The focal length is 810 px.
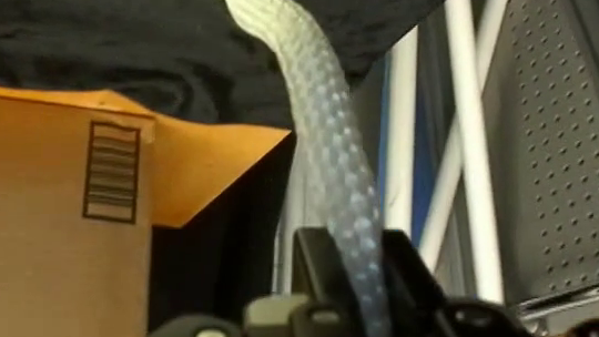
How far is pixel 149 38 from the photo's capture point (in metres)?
0.51

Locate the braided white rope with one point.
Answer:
[327, 108]

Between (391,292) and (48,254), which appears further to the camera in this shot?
(48,254)

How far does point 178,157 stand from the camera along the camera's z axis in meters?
0.67

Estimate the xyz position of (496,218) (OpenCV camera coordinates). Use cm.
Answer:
(28.8, 7.5, 124.9)

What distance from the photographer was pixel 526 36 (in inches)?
51.17

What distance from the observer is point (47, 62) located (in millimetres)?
529

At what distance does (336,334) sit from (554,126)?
1132 mm

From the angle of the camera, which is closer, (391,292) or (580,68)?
(391,292)

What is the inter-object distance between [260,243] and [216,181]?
0.31 m

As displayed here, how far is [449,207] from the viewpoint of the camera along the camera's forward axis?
49.86 inches

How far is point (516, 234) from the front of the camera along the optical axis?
1.22 m

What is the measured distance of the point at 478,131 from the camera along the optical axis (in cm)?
115.2

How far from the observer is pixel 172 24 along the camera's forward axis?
497mm

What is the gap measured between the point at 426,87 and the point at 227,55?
748 mm

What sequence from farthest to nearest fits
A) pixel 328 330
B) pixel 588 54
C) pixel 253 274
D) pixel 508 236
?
pixel 508 236, pixel 588 54, pixel 253 274, pixel 328 330

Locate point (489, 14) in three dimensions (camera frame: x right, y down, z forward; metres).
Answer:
(0.296, -0.243, 1.329)

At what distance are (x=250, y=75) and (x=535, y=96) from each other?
786 millimetres
